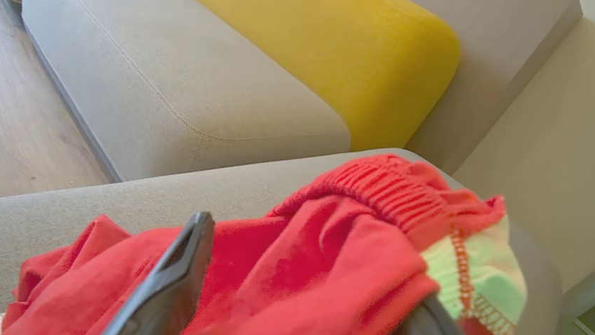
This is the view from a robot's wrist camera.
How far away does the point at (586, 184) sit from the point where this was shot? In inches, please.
That's 45.6 in.
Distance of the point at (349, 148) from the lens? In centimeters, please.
Close to 93.7 cm.
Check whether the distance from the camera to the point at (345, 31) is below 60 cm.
no
